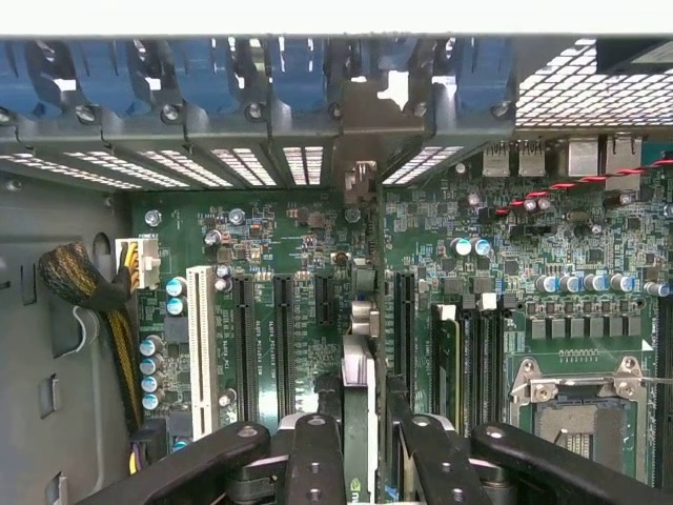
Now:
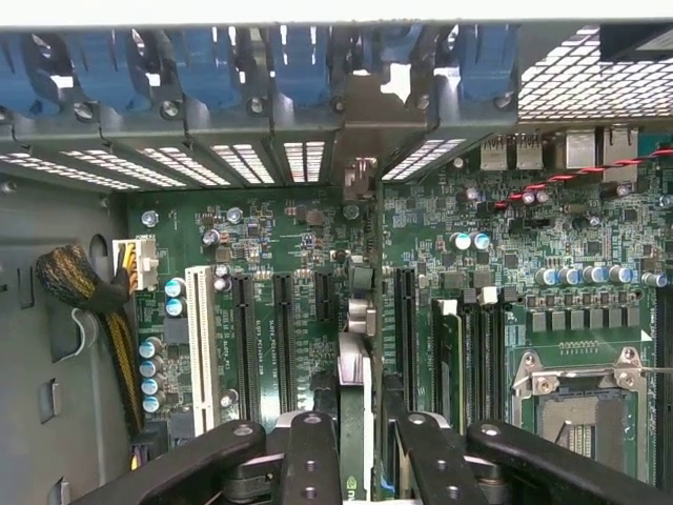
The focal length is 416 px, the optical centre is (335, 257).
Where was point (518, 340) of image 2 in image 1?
[518, 346]
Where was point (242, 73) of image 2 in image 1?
[241, 78]
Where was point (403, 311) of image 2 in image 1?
[402, 316]
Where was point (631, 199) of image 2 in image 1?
[634, 207]
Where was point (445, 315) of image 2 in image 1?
[444, 320]
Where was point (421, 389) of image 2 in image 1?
[418, 393]
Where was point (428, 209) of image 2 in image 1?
[429, 214]
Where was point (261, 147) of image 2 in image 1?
[260, 151]
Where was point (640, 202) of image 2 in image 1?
[644, 211]
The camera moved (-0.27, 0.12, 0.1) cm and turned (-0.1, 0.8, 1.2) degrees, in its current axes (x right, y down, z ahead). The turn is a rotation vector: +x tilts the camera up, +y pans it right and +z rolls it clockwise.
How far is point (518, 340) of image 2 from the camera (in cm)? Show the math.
Same point in image 1: (518, 346)
Lens distortion: small
Without the rotation = (518, 346) rotated by (0.1, -0.8, -1.2) degrees = (513, 341)
Disparity in x = 513 − 518 = -5 px, too small to triangulate
Depth ≈ 21.8 cm
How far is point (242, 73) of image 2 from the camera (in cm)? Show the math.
Same point in image 1: (241, 78)
Lens distortion: small
Without the rotation = (241, 78) rotated by (0.1, -0.8, -1.2) degrees = (231, 79)
Disparity in x = 231 − 242 = -11 px
Pixels from centre = 231 − 335 = -104 px
Depth = (focal length × move right − pixels from centre × move ahead) / disparity = (416 × (-0.27) − (-104) × 0.1) / (-11) = (-112.32 − (-10.4)) / (-11) = -101.92 / (-11) = 9.3 cm
